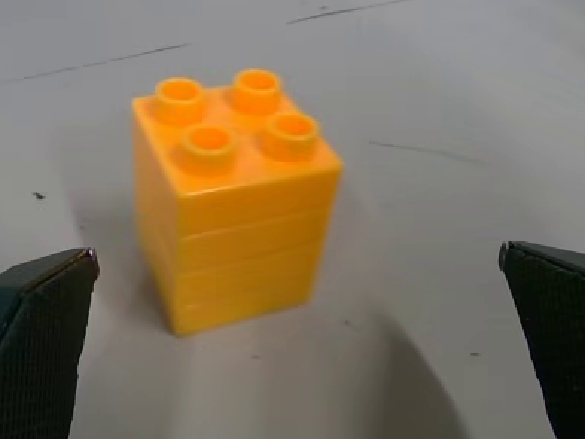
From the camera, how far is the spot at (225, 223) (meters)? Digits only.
0.106
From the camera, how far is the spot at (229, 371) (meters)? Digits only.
0.116
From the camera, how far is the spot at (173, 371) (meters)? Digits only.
0.114
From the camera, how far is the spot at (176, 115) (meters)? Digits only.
0.113
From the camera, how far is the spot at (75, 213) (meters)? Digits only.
0.144
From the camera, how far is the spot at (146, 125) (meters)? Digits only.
0.113
